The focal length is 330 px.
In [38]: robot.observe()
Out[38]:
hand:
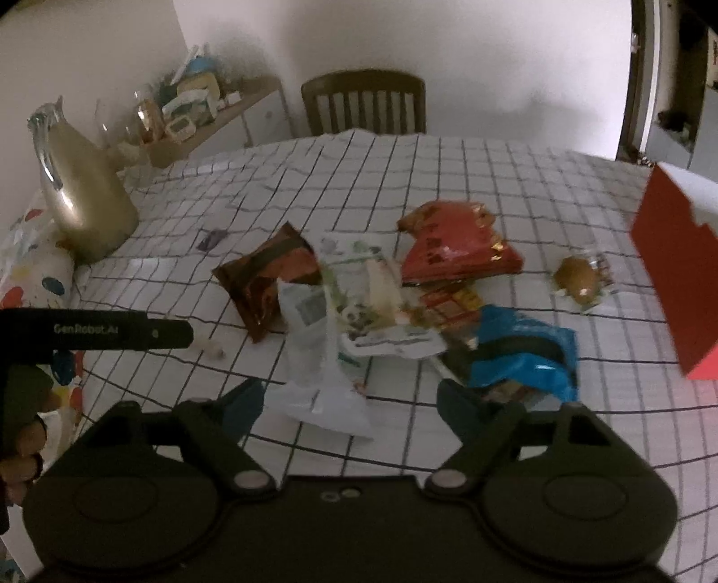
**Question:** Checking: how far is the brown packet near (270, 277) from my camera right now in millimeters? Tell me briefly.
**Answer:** It's 276 millimetres away.

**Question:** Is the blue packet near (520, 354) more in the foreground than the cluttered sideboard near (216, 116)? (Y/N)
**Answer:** Y

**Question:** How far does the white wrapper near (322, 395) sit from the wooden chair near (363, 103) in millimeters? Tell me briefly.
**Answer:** ~1106 millimetres

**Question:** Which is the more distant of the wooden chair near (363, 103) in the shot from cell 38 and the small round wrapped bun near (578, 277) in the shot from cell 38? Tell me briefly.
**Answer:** Farther: the wooden chair

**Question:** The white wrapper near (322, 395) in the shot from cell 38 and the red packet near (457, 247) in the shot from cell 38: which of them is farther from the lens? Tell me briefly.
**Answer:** I think the red packet.

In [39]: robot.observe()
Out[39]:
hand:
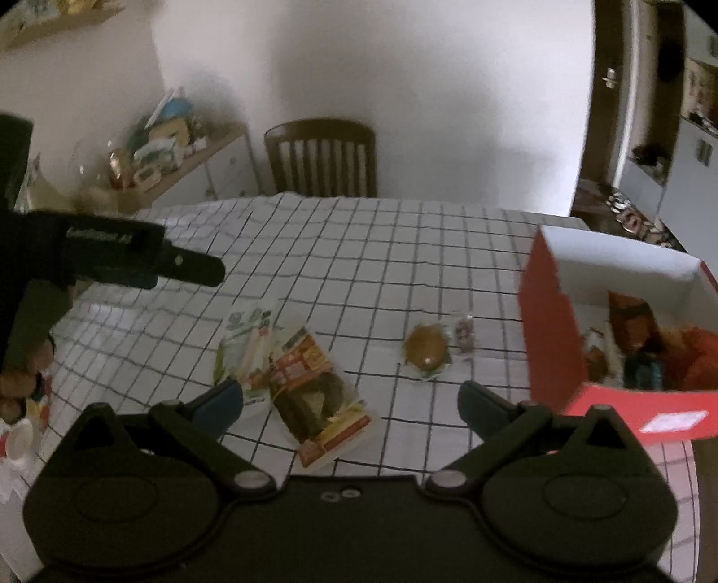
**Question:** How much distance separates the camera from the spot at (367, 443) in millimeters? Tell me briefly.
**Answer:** Roughly 279 millimetres.

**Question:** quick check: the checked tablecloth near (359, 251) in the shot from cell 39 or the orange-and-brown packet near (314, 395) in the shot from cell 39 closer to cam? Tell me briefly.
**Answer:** The orange-and-brown packet is nearer the lens.

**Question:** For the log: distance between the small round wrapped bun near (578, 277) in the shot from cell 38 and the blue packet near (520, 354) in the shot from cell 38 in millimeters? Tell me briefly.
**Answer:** Around 125 millimetres.

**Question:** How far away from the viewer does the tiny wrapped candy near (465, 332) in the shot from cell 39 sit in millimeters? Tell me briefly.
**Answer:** It's about 344 millimetres away.

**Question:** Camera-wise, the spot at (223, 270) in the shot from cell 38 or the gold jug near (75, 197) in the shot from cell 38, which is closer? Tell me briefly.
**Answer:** Closer: the spot at (223, 270) in the shot from cell 38

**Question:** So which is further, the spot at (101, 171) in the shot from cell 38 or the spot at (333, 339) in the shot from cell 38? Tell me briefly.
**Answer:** The spot at (101, 171) in the shot from cell 38 sits farther back.

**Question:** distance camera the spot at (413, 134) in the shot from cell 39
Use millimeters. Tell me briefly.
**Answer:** Its depth is about 1059 millimetres.

